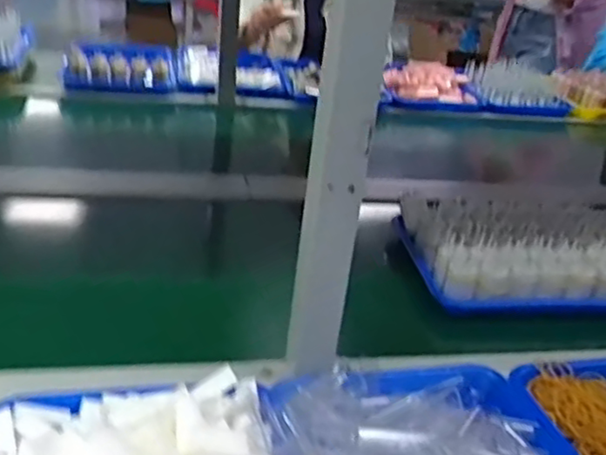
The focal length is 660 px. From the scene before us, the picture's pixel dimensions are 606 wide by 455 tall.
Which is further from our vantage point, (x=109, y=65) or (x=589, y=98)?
(x=589, y=98)

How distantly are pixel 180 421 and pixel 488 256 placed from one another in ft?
1.554

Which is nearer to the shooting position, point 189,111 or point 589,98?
point 189,111

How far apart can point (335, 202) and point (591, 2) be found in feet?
6.675

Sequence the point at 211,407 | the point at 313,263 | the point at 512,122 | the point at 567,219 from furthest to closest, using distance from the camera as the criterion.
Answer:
the point at 512,122, the point at 567,219, the point at 313,263, the point at 211,407

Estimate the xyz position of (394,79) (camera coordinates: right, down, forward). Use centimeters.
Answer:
(22.4, -35.9, 160.8)

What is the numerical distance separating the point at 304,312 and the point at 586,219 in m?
0.562

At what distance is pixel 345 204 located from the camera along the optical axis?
0.571 m

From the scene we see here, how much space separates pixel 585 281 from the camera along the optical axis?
0.826 meters

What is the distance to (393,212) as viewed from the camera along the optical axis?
1024 millimetres

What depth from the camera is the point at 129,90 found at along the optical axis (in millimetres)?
1373

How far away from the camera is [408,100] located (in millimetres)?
1497

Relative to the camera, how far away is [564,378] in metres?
0.680

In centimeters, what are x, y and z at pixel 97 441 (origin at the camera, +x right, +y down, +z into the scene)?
(-14.4, 15.0, 46.5)

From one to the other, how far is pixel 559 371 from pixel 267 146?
0.948 metres

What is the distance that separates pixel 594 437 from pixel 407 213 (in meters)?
0.431

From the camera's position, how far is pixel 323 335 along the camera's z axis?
0.639 m

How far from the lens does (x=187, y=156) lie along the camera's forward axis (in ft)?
4.690

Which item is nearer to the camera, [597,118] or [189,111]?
[189,111]

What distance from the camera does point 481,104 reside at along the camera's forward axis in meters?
1.612

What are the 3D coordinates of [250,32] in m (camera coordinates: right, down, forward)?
(-0.136, -0.502, 1.709)

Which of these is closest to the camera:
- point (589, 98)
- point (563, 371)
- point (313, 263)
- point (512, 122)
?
point (313, 263)

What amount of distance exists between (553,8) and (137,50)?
140.7cm
